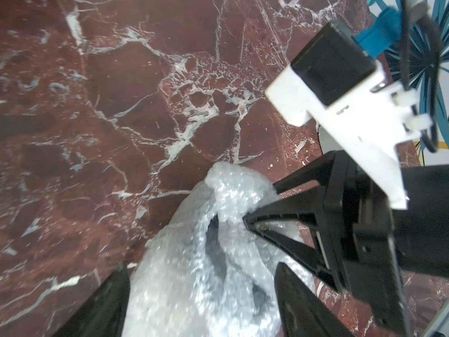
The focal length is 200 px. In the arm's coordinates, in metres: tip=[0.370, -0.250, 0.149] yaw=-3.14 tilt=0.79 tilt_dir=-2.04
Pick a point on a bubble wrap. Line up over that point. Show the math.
Bubble wrap: at (203, 289)
Going straight down, the gripper lands at: (150, 234)
Error right in the image ≈ 0.023 m
Error up in the image ≈ -0.027 m
Image right, in the arm's axes = (cos(yaw), sin(yaw)) = (cos(-3.14), sin(-3.14)) = (-1.000, -0.002)
Image up, in the arm's axes = (-sin(yaw), cos(yaw)) = (0.002, -1.000)
Move = error right · image right + error up · image up = 0.023 · (-1.000, -0.002) + (-0.027) · (0.002, -1.000) = (-0.023, 0.027) m
New position = tip + move = (0.370, -0.250) + (-0.023, 0.027) = (0.347, -0.223) m
Length of the move = √((-0.023)² + 0.027²) = 0.035 m
Already lined up (within 0.02 m)? 0.035 ≥ 0.02, so no
